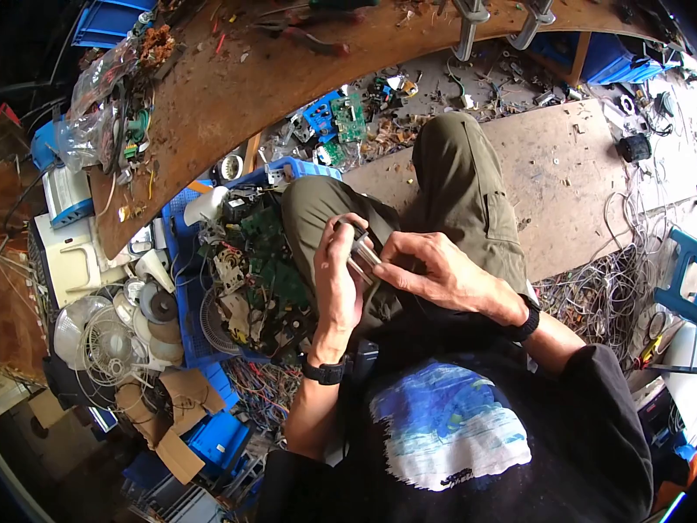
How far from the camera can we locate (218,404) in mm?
1226

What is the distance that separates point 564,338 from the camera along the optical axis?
255mm

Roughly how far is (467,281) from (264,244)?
1.739 feet

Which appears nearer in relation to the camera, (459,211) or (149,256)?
(459,211)

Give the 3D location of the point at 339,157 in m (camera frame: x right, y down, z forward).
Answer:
(-0.035, -0.400, 0.979)

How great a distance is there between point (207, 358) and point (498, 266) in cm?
134.7

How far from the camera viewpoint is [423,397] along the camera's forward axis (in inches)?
10.98

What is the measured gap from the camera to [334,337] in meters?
0.308

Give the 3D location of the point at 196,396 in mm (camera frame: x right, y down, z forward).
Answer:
(-862, 766, 1201)

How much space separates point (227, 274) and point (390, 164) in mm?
658

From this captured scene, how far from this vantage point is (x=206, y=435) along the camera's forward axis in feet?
4.787

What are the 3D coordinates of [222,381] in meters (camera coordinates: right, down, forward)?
(-0.822, 0.780, 1.479)

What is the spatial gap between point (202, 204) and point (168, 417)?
1.612 metres

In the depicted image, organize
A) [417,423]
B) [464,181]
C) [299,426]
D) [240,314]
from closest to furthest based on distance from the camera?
1. [417,423]
2. [299,426]
3. [464,181]
4. [240,314]

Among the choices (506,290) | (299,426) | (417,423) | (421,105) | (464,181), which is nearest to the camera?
(417,423)

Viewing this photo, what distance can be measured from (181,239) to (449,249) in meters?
1.145

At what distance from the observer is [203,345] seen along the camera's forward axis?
1.092m

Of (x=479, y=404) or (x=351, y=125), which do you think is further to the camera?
(x=351, y=125)

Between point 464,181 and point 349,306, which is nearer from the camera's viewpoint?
point 349,306

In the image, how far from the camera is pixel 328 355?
319mm

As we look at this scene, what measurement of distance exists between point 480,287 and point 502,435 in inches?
6.31

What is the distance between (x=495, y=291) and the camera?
10.46 inches

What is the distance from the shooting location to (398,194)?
935mm
